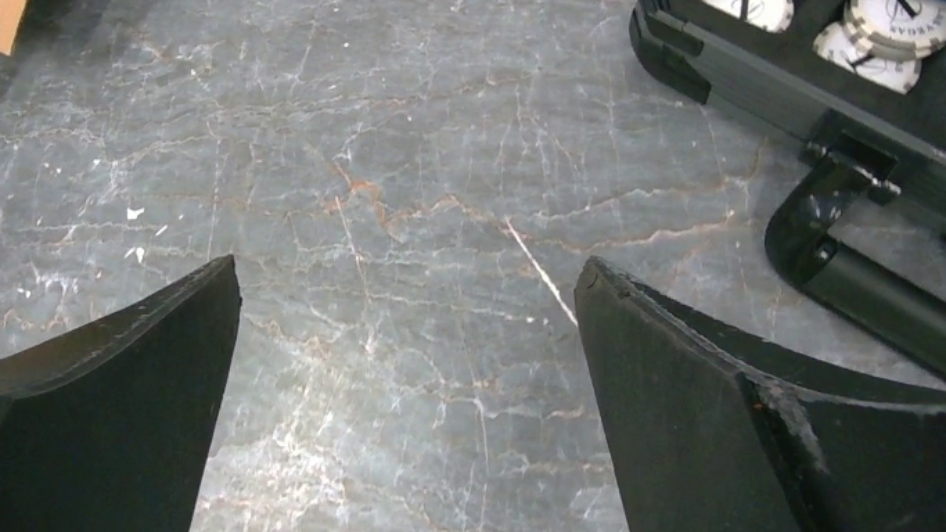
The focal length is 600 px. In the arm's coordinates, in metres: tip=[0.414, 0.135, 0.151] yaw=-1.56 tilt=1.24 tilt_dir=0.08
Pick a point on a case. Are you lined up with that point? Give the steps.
Case: pixel (894, 150)
Spot straight below the gripper: (467, 338)
Error right in the image ≈ 0.163 m
Error up in the image ≈ 0.055 m
Image right, in the arm's axes = (cos(yaw), sin(yaw)) = (cos(-1.56), sin(-1.56)) = (0.011, -1.000)
Image up, in the arm's axes = (-sin(yaw), cos(yaw)) = (1.000, 0.011)
Move = error right * image right + error up * image up = 0.163 * (0.011, -1.000) + 0.055 * (1.000, 0.011) = (0.057, -0.162) m
Goal = tip + move = (0.414, 0.135) + (0.057, -0.162) = (0.471, -0.027) m
Distance to move = sqrt(0.057^2 + (-0.162)^2) = 0.172 m
Lined up (within 0.02 m)? 0.172 >= 0.02, so no
